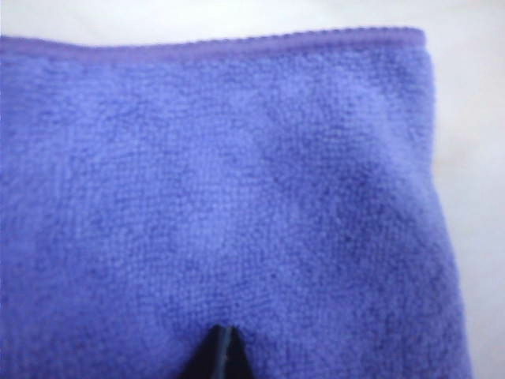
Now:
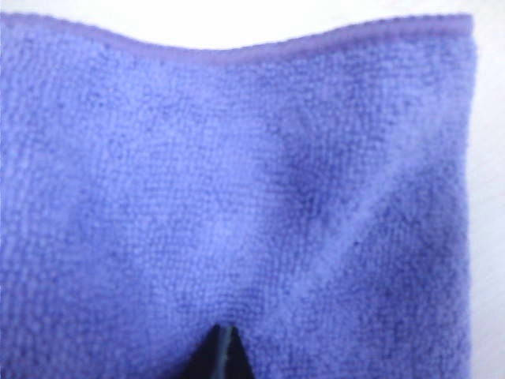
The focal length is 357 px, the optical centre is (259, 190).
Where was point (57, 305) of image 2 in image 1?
moved
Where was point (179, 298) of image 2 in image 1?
moved
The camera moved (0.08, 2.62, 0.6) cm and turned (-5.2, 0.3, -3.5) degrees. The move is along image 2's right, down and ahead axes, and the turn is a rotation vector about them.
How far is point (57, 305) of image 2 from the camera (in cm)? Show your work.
Same point in image 1: it moved, so can't triangulate
Depth by eye: about 7.7 cm
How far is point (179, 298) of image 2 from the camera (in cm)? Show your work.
Same point in image 1: it moved, so can't triangulate
Depth by eye: about 9.0 cm
